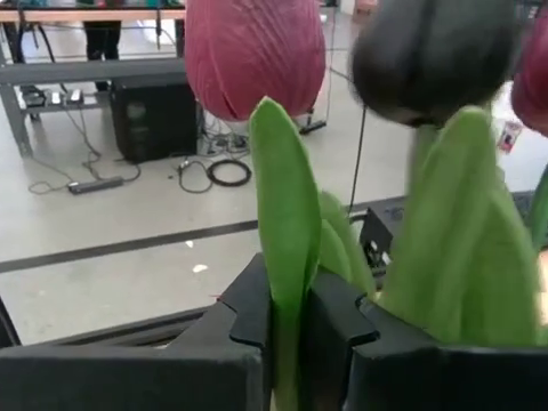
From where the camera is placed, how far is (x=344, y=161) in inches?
101.11

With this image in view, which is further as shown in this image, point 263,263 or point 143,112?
point 143,112

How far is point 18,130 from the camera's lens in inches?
87.21

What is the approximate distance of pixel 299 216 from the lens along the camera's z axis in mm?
82

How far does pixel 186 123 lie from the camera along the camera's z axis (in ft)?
7.614

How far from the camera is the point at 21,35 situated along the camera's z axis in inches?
84.57

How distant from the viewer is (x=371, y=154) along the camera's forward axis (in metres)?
2.703

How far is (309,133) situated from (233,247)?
1.464 meters

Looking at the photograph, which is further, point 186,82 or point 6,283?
point 186,82

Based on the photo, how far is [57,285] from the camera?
143.6 cm

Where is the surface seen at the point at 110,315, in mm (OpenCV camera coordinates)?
(-624, 420, 1352)

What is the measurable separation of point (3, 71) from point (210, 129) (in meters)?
1.342

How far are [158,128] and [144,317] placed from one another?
1.290 metres

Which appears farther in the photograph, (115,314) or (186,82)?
(186,82)

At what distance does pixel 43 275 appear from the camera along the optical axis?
1.474 meters

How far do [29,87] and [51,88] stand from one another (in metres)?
0.146

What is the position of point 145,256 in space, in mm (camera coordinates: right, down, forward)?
(-584, 231, 1635)
